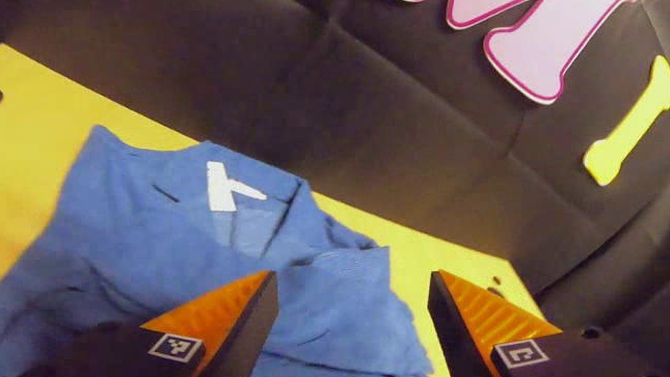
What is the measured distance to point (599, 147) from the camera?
0.443 metres

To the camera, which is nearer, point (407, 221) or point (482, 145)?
point (482, 145)

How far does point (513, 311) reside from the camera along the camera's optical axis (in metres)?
0.099

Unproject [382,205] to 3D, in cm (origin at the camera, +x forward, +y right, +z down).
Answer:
(50.2, 7.3, 2.9)

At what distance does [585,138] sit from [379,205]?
36.9 cm

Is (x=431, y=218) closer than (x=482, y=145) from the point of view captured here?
No

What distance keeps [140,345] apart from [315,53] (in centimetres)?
33.6

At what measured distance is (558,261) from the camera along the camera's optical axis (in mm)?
719

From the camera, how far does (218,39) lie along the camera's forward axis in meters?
0.305

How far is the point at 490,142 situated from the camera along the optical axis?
1.397 feet

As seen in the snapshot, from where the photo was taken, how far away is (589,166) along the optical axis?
47.4 centimetres

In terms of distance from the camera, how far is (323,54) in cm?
32.9

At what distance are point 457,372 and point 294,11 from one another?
350 mm

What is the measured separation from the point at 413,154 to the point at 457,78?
131mm

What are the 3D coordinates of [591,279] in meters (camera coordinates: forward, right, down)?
(0.692, 0.706, 0.313)

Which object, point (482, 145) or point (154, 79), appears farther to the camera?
point (482, 145)

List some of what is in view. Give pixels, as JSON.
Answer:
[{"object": "shirt", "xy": [211, 267]}]

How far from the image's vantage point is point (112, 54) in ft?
0.992
